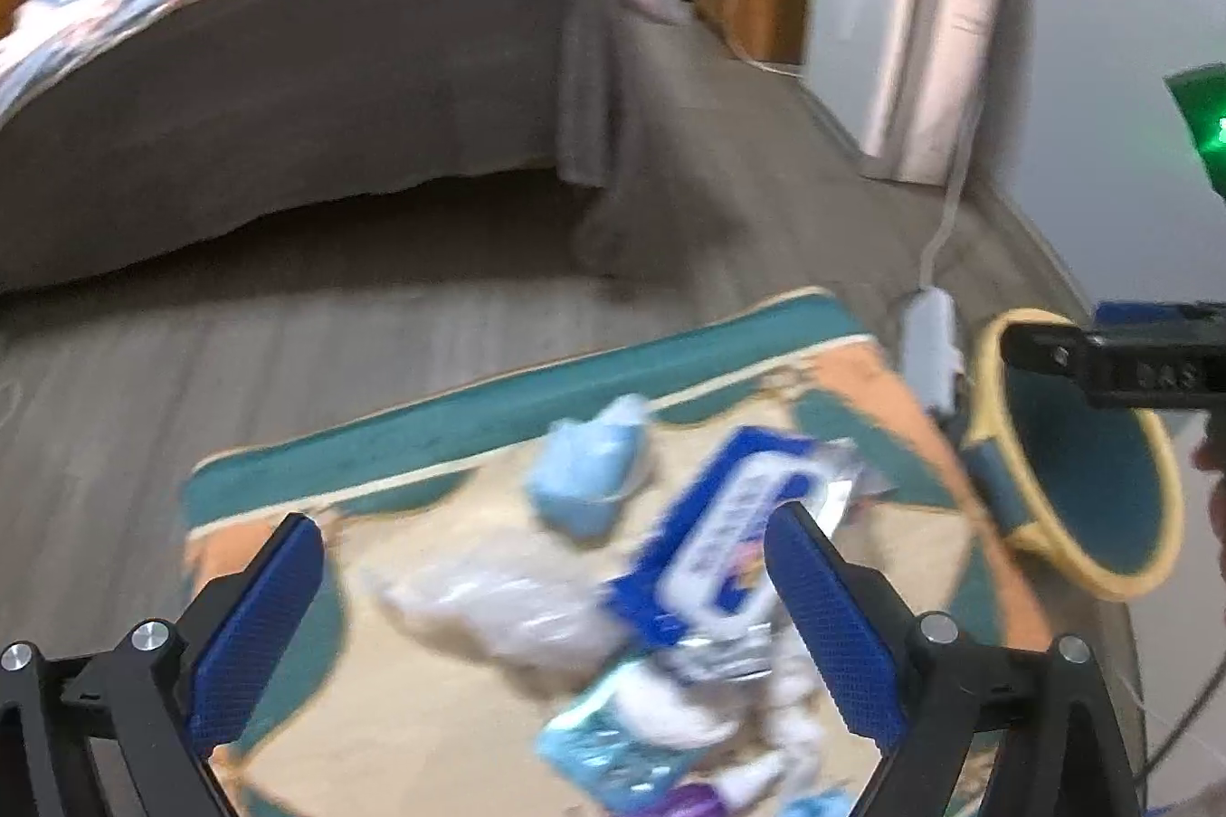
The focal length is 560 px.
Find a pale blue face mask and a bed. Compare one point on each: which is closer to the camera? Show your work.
Pale blue face mask: pixel (592, 460), depth: about 30.8 cm
Bed: pixel (275, 80), depth: about 62.5 cm
Depths: 30.8 < 62.5
Closer: pale blue face mask
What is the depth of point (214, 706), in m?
0.059
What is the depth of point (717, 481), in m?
0.283
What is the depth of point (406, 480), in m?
0.333
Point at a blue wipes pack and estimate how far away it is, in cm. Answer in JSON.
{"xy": [727, 533], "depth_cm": 25.4}
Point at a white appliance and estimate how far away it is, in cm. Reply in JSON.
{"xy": [908, 35], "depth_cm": 71.1}
